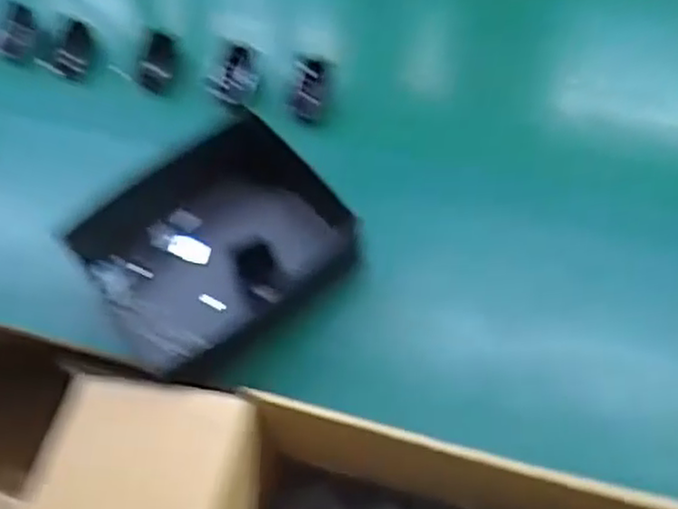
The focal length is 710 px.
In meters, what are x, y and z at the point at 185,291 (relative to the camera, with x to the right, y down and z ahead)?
(-0.159, 0.038, 0.737)

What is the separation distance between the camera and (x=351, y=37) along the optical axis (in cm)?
169.4

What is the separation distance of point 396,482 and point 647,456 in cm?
54.5

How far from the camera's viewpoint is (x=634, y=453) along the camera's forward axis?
1.073 metres

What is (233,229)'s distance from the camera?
29.37 inches

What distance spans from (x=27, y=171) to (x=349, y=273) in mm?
498

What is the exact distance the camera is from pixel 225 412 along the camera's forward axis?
571 millimetres

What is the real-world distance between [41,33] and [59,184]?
0.194 meters

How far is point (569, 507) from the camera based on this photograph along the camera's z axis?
24.50 inches

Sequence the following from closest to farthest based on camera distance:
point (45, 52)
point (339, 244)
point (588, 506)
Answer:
point (588, 506)
point (339, 244)
point (45, 52)

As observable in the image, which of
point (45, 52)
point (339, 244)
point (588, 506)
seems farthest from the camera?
point (45, 52)

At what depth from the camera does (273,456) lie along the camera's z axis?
722 millimetres

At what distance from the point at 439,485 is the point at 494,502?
5.3 cm

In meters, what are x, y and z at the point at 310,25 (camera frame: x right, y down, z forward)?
(-0.068, -0.555, 1.731)

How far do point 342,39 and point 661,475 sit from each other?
1.148m

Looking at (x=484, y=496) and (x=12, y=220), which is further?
(x=12, y=220)

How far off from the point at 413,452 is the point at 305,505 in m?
0.119

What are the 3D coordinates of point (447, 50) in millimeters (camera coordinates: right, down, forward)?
(242, -455, 1591)

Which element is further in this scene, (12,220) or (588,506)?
(12,220)

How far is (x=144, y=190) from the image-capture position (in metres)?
0.702

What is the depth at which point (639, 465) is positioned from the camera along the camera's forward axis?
1063 millimetres

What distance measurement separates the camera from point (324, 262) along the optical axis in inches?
27.26

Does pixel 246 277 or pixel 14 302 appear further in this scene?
pixel 14 302
